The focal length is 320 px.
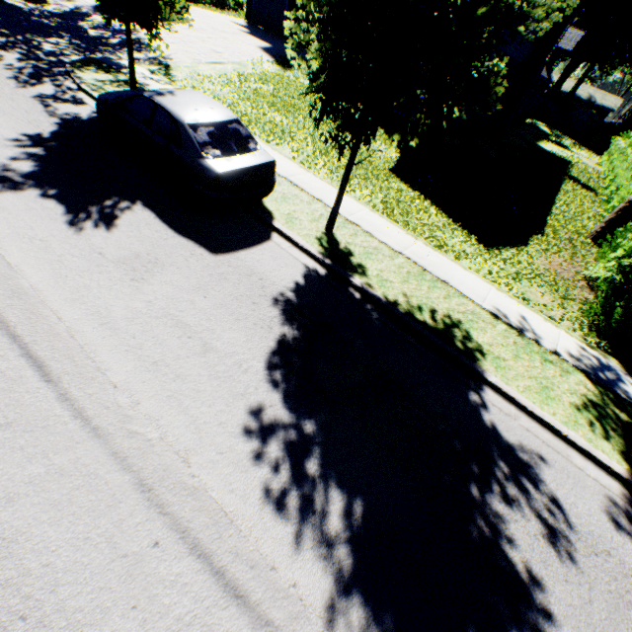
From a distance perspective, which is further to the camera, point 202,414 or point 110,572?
point 202,414

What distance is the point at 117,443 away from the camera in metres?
3.43

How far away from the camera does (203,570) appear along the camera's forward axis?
293 cm

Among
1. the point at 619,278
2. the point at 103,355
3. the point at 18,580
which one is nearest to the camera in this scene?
the point at 18,580

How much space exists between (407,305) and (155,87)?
1197 centimetres

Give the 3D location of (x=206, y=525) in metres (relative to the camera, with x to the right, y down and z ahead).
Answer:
(-1.09, 2.10, 3.16)

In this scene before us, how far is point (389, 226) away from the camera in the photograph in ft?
28.9

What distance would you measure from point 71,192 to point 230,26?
2193 cm

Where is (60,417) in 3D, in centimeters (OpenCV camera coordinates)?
(-279, 111, 345)

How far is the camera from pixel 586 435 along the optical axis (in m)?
5.35

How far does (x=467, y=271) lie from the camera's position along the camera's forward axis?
8281 mm

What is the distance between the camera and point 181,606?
2725 mm

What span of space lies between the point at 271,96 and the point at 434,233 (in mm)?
9970

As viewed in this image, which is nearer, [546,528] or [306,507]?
[306,507]

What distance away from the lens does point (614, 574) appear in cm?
398

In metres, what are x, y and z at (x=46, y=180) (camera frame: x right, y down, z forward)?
(-5.25, -2.65, 6.16)

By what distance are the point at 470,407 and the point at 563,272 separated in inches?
296

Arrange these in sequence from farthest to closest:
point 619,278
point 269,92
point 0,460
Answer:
point 269,92 → point 619,278 → point 0,460

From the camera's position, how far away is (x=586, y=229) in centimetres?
1198

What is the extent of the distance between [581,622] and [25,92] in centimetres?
1508

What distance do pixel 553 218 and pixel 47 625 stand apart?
15.2 meters

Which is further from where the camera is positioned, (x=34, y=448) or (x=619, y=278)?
(x=619, y=278)

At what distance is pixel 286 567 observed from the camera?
3.11 metres
